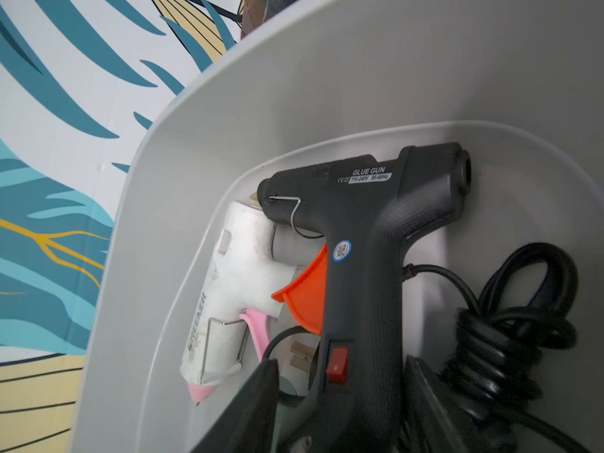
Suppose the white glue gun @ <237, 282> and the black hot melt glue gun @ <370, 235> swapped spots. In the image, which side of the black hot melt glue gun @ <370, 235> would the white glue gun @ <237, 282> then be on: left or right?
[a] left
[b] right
[b] right
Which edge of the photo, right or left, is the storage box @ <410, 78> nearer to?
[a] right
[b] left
[a] right
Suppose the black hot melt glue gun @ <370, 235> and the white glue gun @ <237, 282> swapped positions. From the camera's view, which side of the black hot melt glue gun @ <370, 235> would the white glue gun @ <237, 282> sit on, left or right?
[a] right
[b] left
[a] right
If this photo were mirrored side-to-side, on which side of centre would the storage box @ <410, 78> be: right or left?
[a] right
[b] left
[b] left
